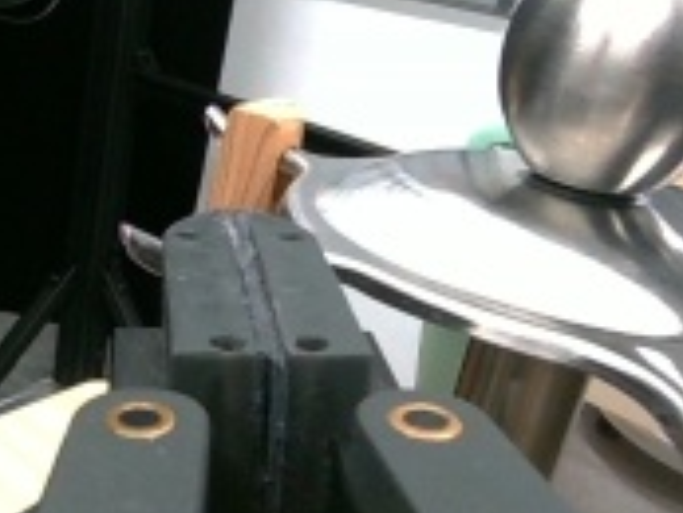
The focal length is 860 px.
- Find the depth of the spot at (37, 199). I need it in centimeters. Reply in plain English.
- In this image, the depth of the spot at (37, 199) is roughly 169.6 centimeters.
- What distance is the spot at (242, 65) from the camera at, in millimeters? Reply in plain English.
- From the lens, the spot at (242, 65) is about 1766 millimeters away.
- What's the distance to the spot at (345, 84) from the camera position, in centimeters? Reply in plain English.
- Seen from the camera, the spot at (345, 84) lies at a depth of 165.7 centimeters.
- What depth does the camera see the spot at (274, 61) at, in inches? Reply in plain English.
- Seen from the camera, the spot at (274, 61) lies at a depth of 67.8 inches.
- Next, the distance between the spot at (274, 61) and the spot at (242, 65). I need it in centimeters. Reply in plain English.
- Taking depth into account, the spot at (274, 61) and the spot at (242, 65) are 8.1 centimeters apart.
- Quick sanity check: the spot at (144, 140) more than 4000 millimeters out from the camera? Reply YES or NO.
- NO
